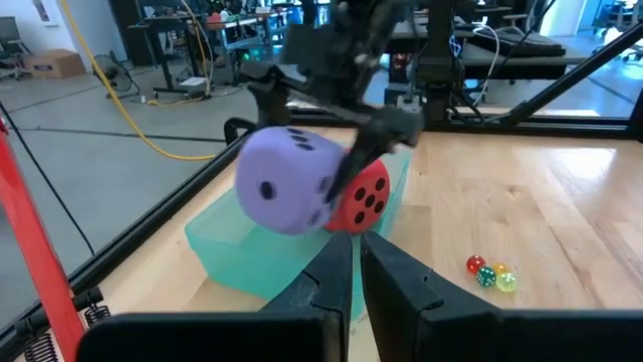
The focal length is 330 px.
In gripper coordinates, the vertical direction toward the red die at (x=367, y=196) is down.
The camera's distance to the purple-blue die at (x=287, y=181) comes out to 27.2 centimeters.
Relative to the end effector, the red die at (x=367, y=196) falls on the right.
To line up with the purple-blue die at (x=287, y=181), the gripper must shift left.
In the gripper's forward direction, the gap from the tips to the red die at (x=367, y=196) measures 24.0 centimeters.
